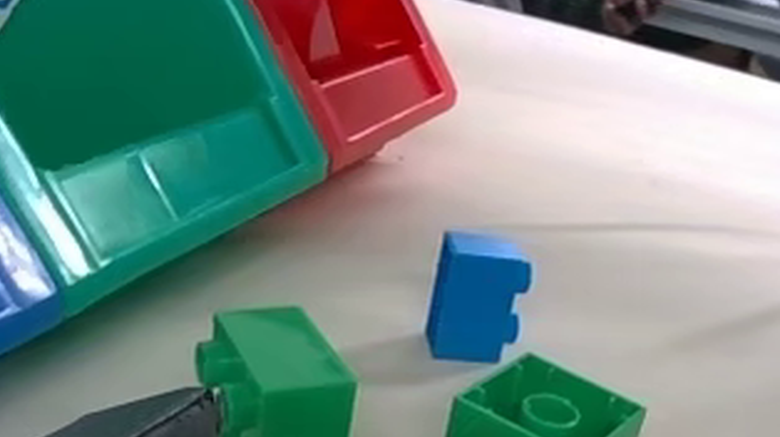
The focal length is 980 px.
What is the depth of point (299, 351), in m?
0.19
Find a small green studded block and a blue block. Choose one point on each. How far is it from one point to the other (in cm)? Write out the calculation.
Small green studded block: pixel (279, 373), depth ≈ 18.5 cm
Blue block: pixel (485, 269), depth ≈ 25.8 cm
Difference across the image ≈ 4.7 cm
Depth difference = 25.8 − 18.5 = 7.3 cm
Straight-line distance = √(difference across the image² + depth difference²) = √(4.7² + 7.3²) = 8.7 cm
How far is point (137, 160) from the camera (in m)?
0.23
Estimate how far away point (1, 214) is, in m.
0.19
